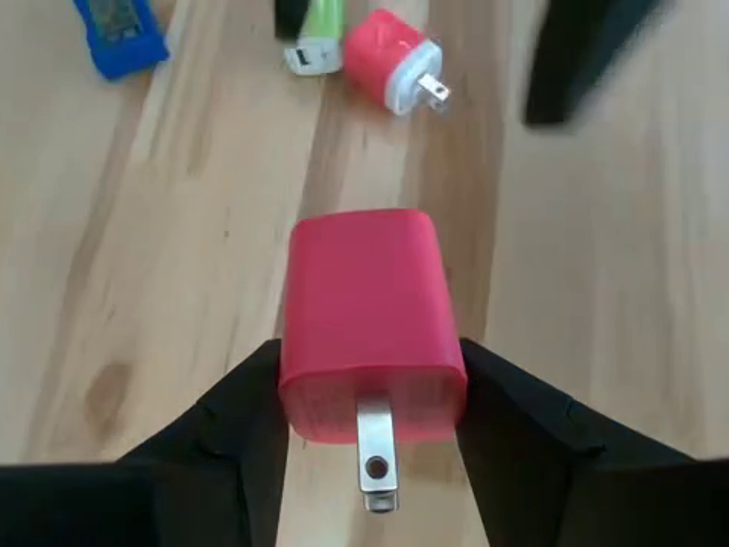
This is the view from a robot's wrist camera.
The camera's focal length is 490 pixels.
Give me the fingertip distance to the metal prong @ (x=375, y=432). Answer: 1.1 in.
